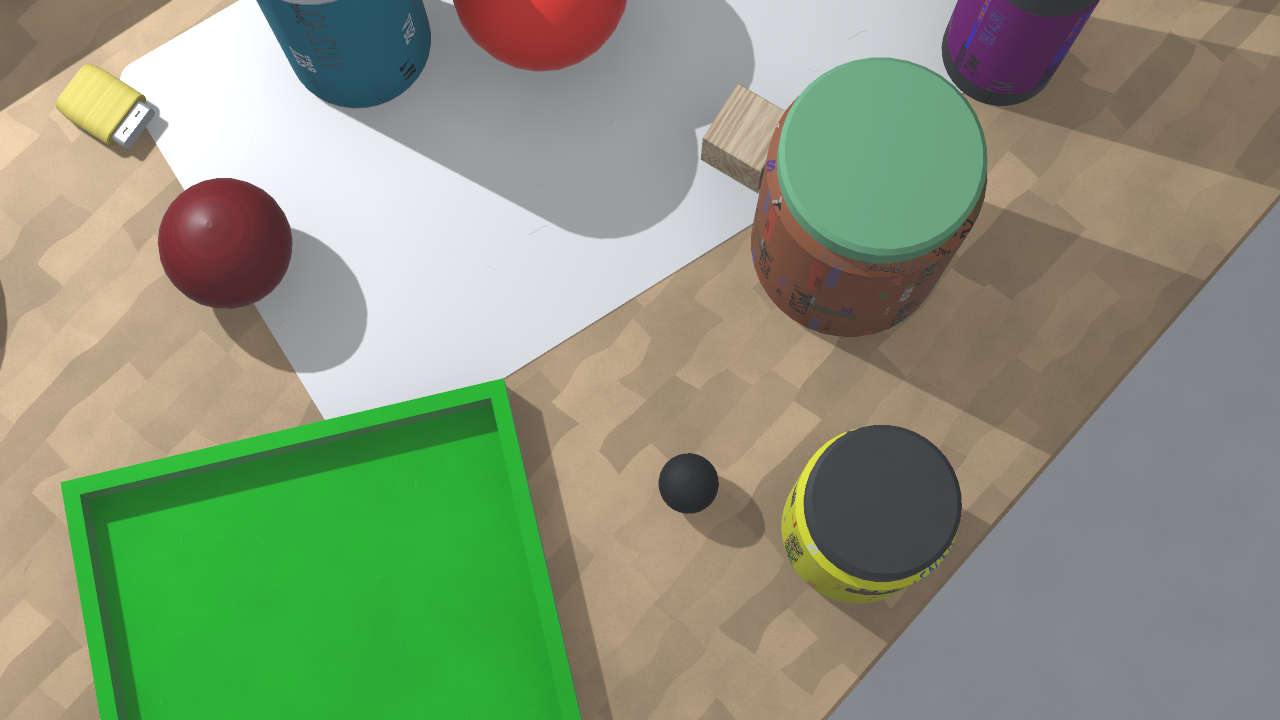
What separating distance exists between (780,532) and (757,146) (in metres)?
0.169

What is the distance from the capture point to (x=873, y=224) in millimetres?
636

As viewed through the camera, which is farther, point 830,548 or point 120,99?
point 120,99

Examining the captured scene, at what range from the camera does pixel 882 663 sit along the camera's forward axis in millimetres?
1641

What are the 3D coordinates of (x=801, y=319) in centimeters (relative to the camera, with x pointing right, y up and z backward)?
(7.1, 1.8, -74.5)

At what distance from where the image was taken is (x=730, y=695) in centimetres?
72.5

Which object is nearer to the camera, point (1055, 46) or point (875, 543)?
point (875, 543)

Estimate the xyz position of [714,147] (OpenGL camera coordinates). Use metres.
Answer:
(0.033, 0.093, -0.749)

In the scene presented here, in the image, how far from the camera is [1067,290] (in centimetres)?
76.3

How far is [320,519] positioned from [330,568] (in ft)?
0.072

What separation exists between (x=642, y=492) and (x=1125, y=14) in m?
0.316

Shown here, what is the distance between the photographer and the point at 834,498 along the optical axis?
0.647 metres

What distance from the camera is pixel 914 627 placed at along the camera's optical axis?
164.9 cm

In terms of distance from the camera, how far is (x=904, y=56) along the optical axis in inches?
30.95

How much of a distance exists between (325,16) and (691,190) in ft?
0.610

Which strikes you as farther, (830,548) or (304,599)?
(304,599)

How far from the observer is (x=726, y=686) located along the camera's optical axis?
0.726 m
